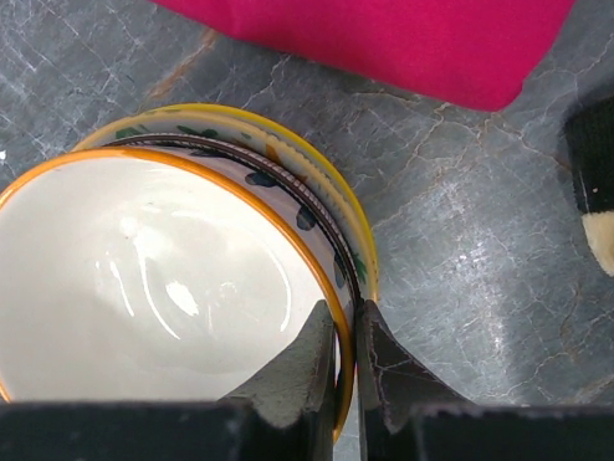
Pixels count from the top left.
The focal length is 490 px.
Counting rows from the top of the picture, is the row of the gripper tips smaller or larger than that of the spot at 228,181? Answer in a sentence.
The row number is larger for the gripper tips.

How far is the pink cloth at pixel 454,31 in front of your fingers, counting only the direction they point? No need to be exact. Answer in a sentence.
The along-axis distance from the fingertips to the pink cloth at pixel 454,31 works out to 8cm.

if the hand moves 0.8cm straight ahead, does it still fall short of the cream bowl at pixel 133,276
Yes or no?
Yes

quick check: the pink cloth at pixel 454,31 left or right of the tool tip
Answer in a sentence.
To reach the pink cloth at pixel 454,31, the hand has to go right.

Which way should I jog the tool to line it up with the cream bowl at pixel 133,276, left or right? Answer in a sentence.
To reach the cream bowl at pixel 133,276, the hand has to go left.

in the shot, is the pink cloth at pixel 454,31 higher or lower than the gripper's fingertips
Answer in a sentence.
The pink cloth at pixel 454,31 is higher in the shot.

